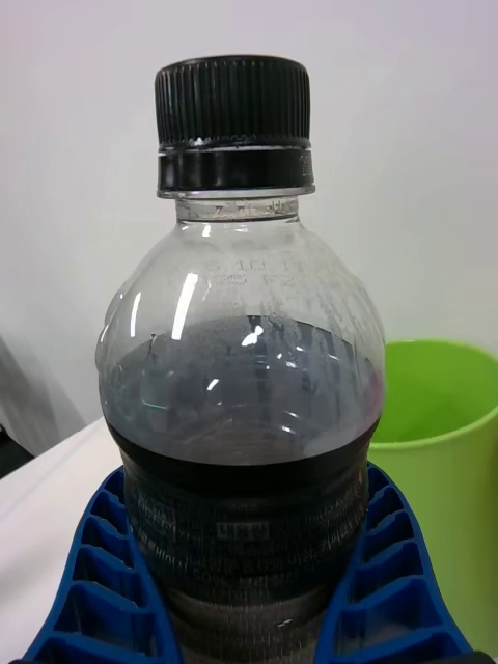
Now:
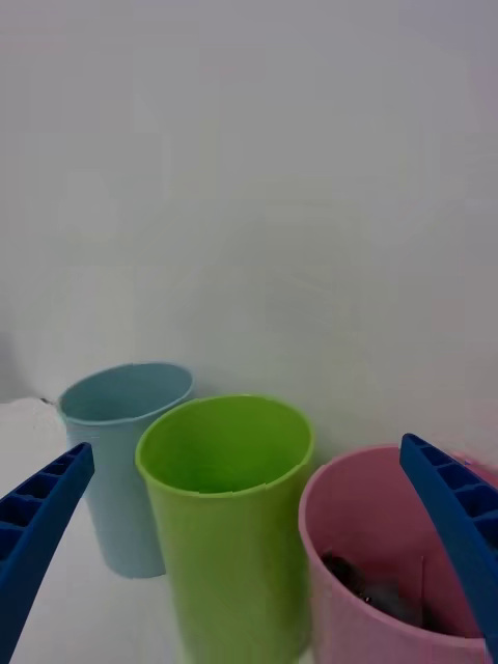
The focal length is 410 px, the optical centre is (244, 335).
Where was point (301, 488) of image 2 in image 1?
out of view
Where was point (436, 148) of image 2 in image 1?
out of view
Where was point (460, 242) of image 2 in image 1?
out of view
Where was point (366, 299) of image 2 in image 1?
out of view
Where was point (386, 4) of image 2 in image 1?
out of view
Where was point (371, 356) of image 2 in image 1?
out of view
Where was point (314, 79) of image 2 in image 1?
out of view
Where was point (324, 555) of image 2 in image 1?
out of view
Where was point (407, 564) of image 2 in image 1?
out of view
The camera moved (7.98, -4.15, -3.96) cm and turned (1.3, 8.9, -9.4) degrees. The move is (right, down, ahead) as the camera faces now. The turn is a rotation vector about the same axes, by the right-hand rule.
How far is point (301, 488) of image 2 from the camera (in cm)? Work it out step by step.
Same point in image 1: out of view, so can't triangulate
Depth ≈ 33.2 cm
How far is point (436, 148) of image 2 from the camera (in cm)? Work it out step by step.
Same point in image 1: out of view, so can't triangulate
Depth ≈ 32.2 cm
